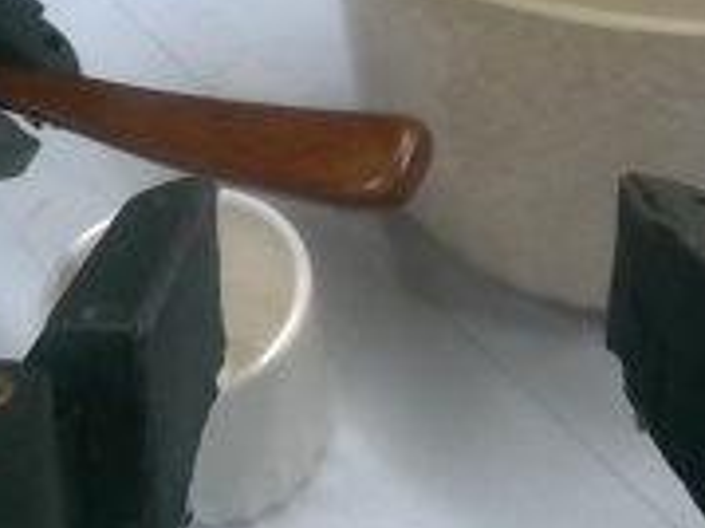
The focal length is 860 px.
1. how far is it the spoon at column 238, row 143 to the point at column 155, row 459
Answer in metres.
About 0.061 m.
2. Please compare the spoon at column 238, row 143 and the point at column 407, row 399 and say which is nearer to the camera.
The spoon at column 238, row 143 sits closer.
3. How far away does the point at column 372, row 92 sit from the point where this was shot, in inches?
9.5 in, roughly.
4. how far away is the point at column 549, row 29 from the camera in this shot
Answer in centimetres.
The camera is 16.9 cm from the point at column 549, row 29.
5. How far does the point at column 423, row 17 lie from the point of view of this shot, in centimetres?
It's 19.1 cm away.
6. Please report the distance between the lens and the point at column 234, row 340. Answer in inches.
Its depth is about 10.4 in.
